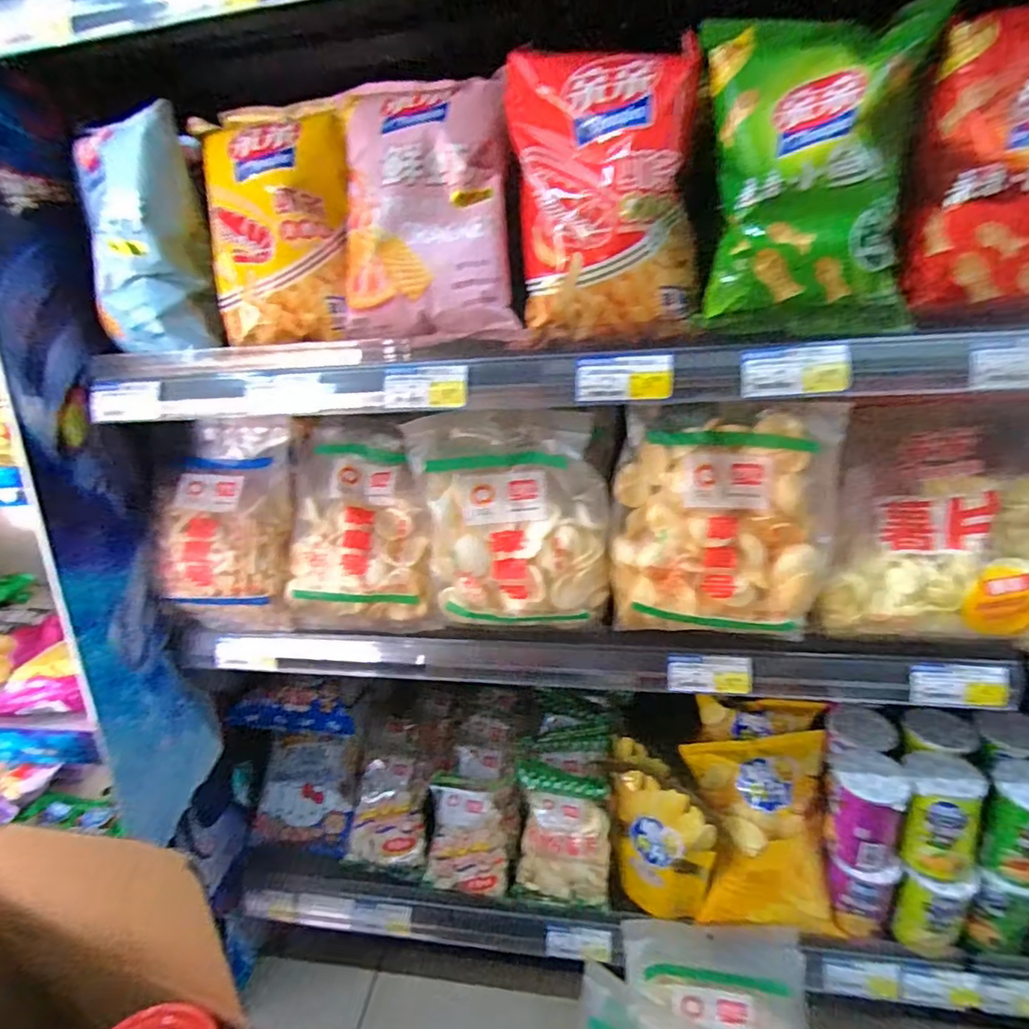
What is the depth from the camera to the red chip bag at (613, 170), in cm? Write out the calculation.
Edge pixels: (602, 53), (602, 340)
True size parallel to the image plane ≈ 22.6 cm
Size in the image = 340 - 53 = 287 px
Focal length ≈ 600 px
Distance from the camera = focal length × true size / size in the image = 600 × 22.6 / 287 = 47.2 cm
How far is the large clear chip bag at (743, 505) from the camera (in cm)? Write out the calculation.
Edge pixels: (612, 520), (836, 520)
True size parallel to the image plane ≈ 20.3 cm
Size in the image = 836 - 612 = 224 px
Distance from the camera = focal length × true size / size in the image = 600 × 20.3 / 224 = 54.4 cm
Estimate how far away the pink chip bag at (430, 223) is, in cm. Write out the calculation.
Edge pixels: (416, 80), (435, 341)
True size parallel to the image plane ≈ 22.5 cm
Size in the image = √((435 - 416)² + (341 - 80)²) = 262 px
Distance from the camera = focal length × true size / size in the image = 600 × 22.5 / 262 = 51.5 cm
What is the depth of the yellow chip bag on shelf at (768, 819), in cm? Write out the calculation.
Edge pixels: (809, 730), (811, 934)
True size parallel to the image plane ≈ 24.2 cm
Size in the image = √((811 - 809)² + (934 - 730)²) = 204 px
Distance from the camera = focal length × true size / size in the image = 600 × 24.2 / 204 = 71.2 cm
